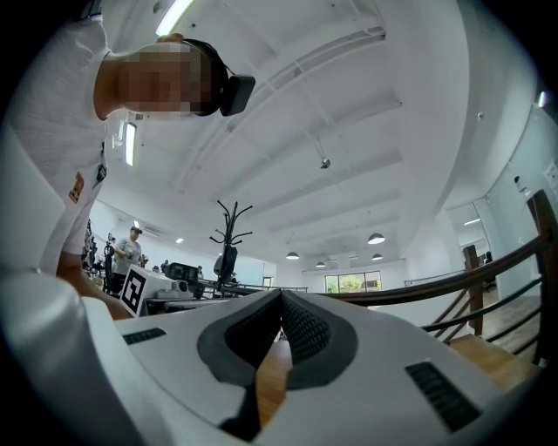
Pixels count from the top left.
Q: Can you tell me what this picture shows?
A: A fisheye view from a gripper looks up into a bright white room with a person leaning in at the left, a dark coat stand, hanging lamps and a curved railing.
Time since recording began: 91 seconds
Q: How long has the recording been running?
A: 91 seconds
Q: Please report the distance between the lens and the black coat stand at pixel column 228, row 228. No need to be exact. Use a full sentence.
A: The distance from the camera to the black coat stand at pixel column 228, row 228 comes out to 1.3 meters.
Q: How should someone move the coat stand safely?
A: Grip its central pole and keep it upright.
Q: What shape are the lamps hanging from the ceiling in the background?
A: They are shaped like shallow domes.
